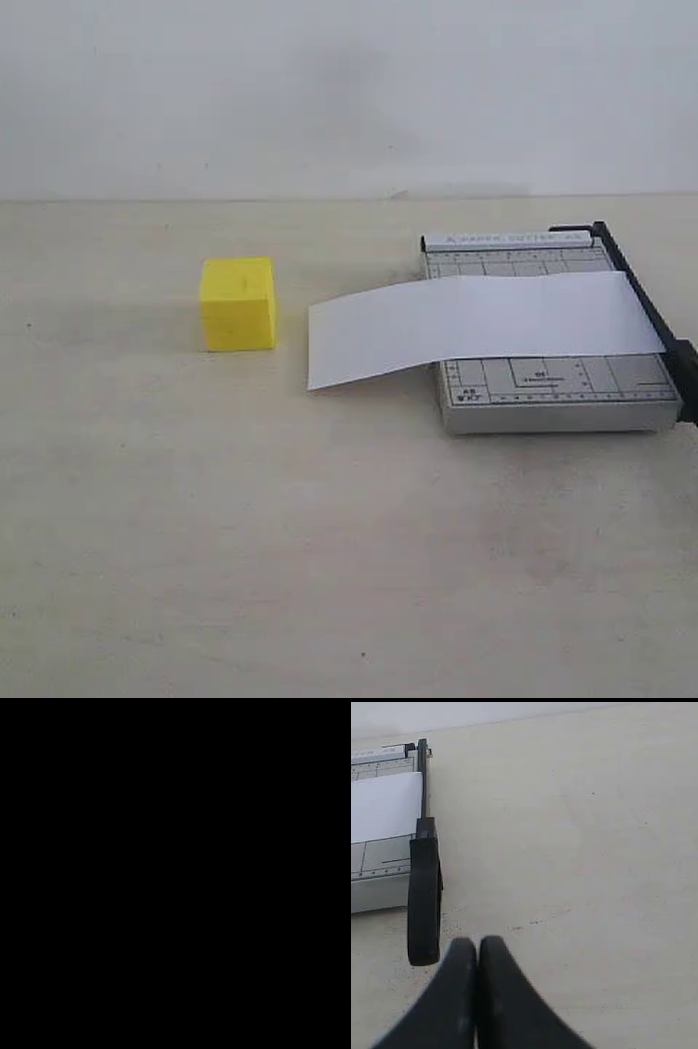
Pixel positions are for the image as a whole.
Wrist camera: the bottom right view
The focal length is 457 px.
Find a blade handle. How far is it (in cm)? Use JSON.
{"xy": [424, 899], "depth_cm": 28.5}
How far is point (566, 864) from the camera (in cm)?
40.2
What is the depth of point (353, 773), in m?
0.50
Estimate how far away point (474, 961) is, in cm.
10.1
